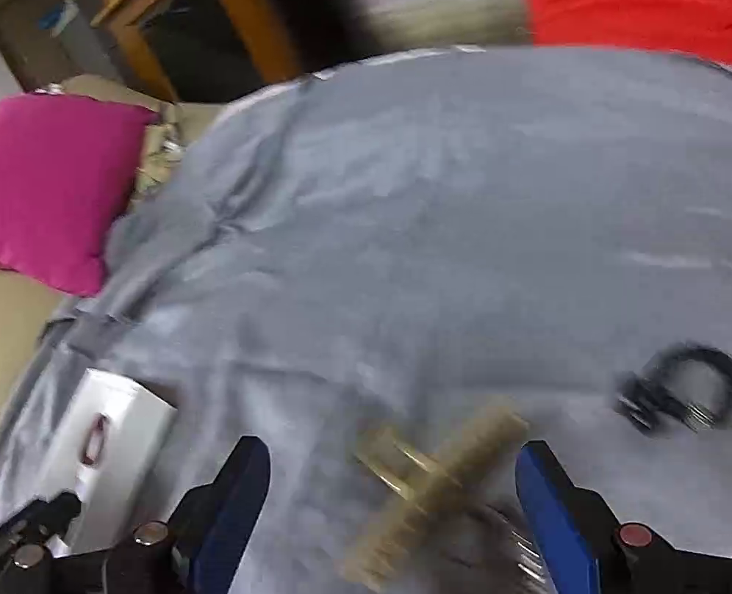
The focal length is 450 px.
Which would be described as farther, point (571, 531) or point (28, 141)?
point (28, 141)

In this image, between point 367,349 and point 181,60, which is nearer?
point 367,349

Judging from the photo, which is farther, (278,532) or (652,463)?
(278,532)

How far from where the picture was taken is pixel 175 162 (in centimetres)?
64.8

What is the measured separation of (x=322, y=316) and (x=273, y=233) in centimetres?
18.9

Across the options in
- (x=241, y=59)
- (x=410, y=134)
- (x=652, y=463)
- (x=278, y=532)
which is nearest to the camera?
(x=652, y=463)

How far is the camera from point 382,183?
1.664 ft

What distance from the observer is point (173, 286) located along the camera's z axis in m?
0.544

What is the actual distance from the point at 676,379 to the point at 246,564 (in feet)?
0.923

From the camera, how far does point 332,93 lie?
0.582 m

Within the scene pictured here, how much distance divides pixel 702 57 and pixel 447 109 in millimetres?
392

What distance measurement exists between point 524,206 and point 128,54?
101.9 centimetres

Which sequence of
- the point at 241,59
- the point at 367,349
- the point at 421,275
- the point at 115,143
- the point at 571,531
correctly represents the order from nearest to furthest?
the point at 571,531
the point at 367,349
the point at 421,275
the point at 115,143
the point at 241,59

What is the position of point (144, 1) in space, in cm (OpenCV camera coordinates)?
(-49.2, -65.6, 74.7)

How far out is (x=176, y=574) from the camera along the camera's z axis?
0.213ft

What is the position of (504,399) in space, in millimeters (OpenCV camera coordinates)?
(83, 61, 257)

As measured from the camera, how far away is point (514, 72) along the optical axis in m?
0.500

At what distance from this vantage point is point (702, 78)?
40.2 centimetres

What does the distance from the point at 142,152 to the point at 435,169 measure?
512 millimetres

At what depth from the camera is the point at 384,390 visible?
301mm

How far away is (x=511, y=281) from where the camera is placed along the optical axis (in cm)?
32.1

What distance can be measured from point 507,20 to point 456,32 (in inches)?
4.66

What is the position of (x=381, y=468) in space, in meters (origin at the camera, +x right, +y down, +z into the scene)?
(0.008, 0.095, 0.236)
